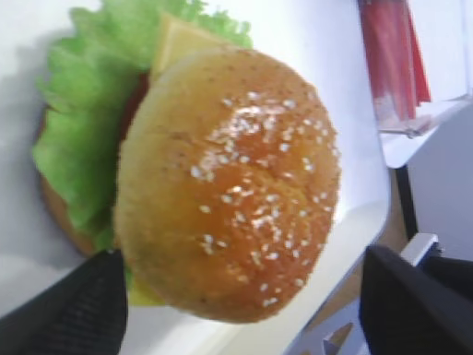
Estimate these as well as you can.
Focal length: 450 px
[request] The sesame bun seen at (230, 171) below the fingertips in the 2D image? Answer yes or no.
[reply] No
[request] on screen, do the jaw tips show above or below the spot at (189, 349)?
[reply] Above
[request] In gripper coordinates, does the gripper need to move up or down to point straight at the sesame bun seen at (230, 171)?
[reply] Up
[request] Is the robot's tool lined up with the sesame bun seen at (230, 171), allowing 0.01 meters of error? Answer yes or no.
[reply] No
